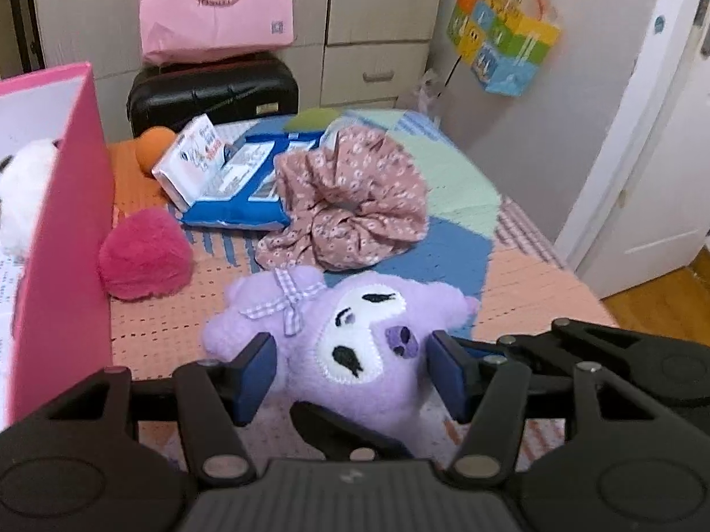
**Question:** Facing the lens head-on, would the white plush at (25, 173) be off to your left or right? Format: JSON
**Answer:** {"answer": "right"}

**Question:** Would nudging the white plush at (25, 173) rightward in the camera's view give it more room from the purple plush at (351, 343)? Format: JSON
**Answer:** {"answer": "no"}

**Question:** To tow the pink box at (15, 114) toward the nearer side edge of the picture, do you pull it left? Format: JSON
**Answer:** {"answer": "yes"}

